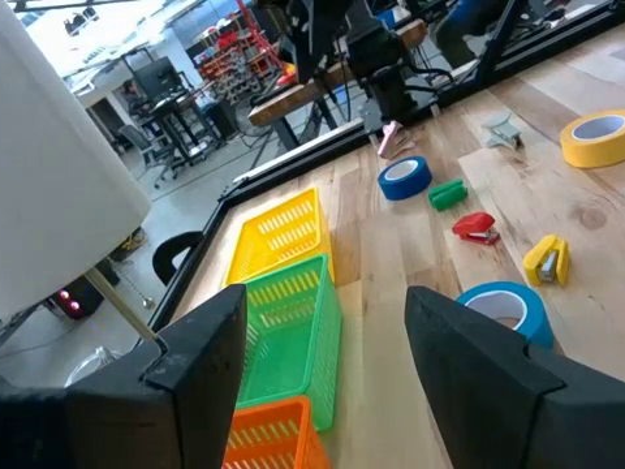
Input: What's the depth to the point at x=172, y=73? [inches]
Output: 166.8 in or so.
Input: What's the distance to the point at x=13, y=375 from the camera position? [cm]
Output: That's 298.5 cm.
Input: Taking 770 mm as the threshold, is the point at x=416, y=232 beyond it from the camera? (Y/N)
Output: N
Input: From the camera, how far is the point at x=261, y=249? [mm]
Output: The depth is 539 mm.
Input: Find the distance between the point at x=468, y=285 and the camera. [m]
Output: Depth: 0.348 m.
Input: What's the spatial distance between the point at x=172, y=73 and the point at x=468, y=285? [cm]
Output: Estimated: 451.4 cm.
